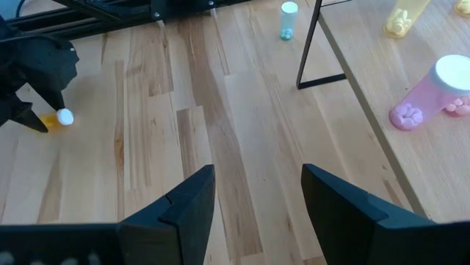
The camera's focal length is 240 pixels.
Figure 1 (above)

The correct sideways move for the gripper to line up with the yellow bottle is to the right.
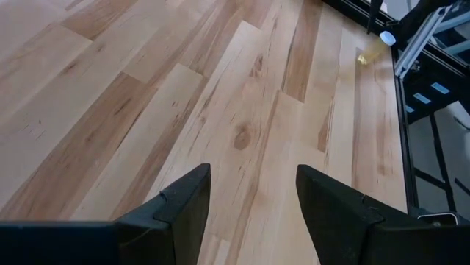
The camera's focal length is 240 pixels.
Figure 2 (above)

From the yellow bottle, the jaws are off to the left as seen in the photo.
